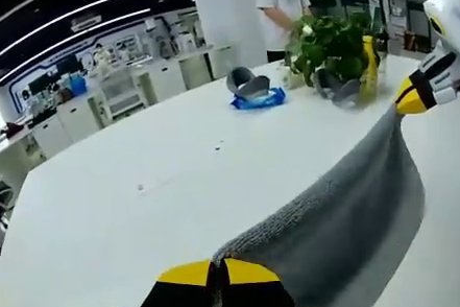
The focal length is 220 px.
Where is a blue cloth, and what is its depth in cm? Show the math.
Position in the image: (276, 95)
Edges: (233, 106), (285, 94)
Span in the image = sqrt((285 - 233)**2 + (106 - 94)**2) = 53 px
Real span ~ 17.3 cm
Distance = focal length * real span / span in the image = 220 * 17.3 / 53 = 71.8 cm
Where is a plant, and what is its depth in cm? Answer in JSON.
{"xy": [324, 41], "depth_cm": 58.7}
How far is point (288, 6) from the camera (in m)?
1.296
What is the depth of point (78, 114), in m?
2.055
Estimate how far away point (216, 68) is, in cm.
377.7
